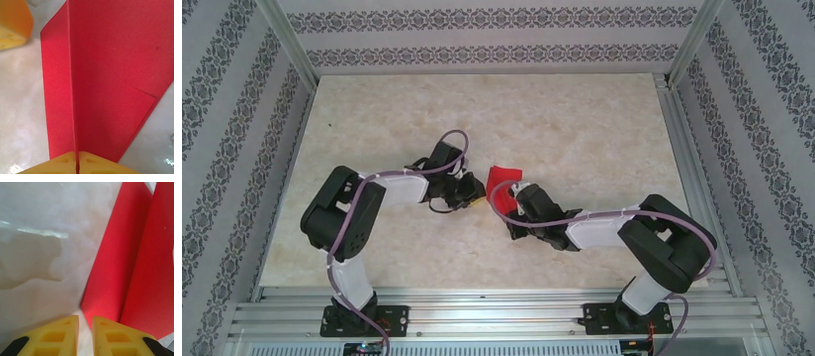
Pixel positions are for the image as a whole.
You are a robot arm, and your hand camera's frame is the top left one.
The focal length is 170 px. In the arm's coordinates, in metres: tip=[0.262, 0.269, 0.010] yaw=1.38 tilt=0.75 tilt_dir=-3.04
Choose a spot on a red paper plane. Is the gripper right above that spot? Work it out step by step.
Red paper plane: pixel (111, 70)
Going straight down, the gripper lands at: (80, 159)
Error right in the image ~ 0.021 m
Error up in the image ~ 0.052 m
Image right, in the arm's axes = (cos(yaw), sin(yaw)) = (cos(1.38), sin(1.38)) = (0.190, 0.982)
Image up, in the arm's axes = (-sin(yaw), cos(yaw)) = (-0.982, 0.190)
Move = error right * image right + error up * image up = 0.021 * (0.190, 0.982) + 0.052 * (-0.982, 0.190) = (-0.047, 0.031) m
Goal = tip + move = (0.262, 0.269) + (-0.047, 0.031) = (0.215, 0.300) m
Length of the move = sqrt((-0.047)**2 + 0.031**2) = 0.056 m
Lined up (within 0.02 m)? 0.056 >= 0.02, so no
